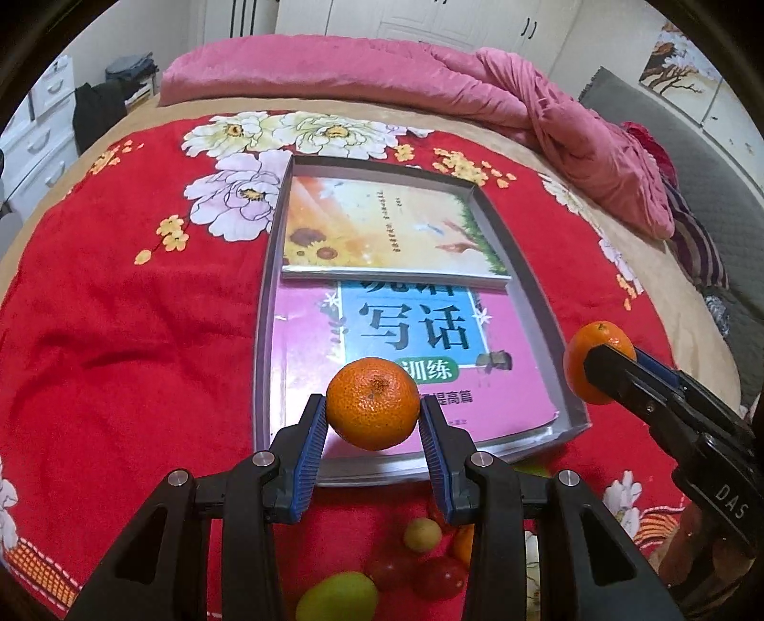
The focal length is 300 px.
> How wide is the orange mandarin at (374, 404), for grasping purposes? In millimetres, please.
37 millimetres
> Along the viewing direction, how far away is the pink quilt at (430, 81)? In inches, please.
19.3 inches
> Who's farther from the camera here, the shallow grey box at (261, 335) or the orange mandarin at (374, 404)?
The shallow grey box
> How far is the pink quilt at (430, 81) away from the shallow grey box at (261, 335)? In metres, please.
0.677 metres
